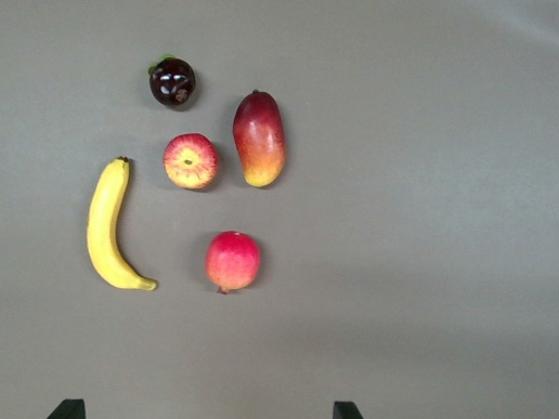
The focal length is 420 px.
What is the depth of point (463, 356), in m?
0.626
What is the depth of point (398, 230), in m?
0.606
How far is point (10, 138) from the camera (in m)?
0.605
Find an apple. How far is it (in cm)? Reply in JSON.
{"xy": [190, 159], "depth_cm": 54.2}
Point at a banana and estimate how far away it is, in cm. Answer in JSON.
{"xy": [109, 264], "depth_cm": 59.2}
